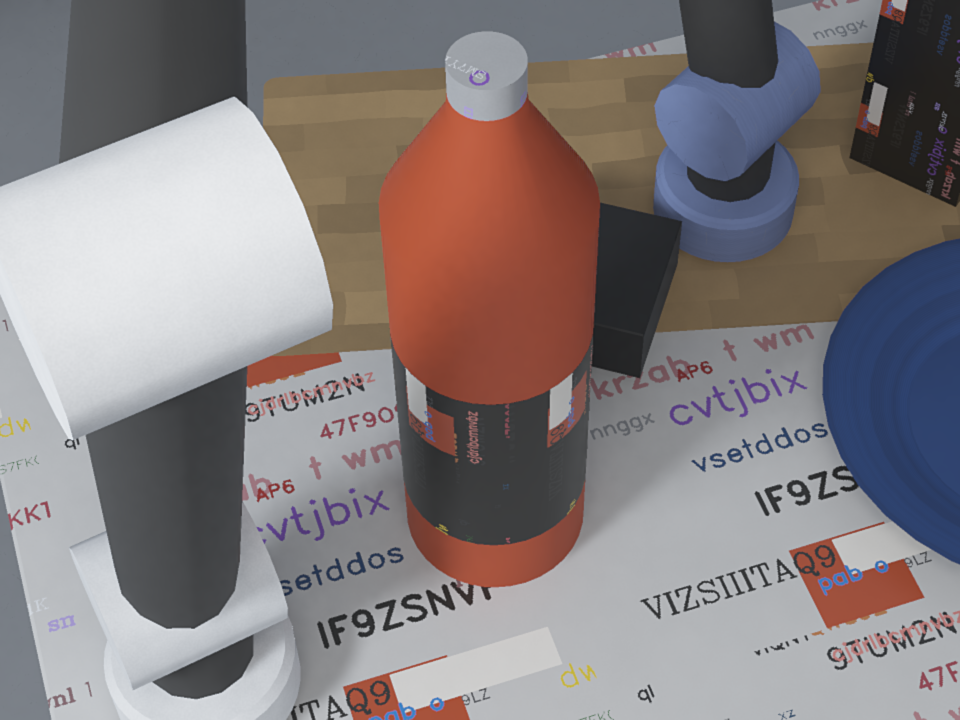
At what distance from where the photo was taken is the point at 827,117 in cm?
108.5

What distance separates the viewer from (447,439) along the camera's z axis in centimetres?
81.3

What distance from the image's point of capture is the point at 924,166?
1.03 meters

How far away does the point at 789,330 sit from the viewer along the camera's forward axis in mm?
997

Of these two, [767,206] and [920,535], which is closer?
[920,535]

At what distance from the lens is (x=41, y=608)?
2.971 ft

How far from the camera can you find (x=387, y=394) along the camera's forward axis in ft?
3.20

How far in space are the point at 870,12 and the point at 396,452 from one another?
16.58 inches

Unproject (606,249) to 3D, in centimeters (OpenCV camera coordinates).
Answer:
(6.6, -5.8, 98.1)

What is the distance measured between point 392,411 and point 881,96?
1.036ft

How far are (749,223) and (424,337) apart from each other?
0.966 feet

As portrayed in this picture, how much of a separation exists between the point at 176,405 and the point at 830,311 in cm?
56.2

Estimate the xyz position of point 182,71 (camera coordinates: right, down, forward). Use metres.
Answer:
(-0.079, -0.077, 0.500)

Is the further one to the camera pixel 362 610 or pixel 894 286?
pixel 894 286

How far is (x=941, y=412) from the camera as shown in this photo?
37.69 inches

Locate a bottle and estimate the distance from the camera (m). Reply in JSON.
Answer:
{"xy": [491, 322], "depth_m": 0.738}

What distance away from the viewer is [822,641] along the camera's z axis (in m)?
0.89

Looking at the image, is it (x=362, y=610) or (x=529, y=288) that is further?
(x=362, y=610)
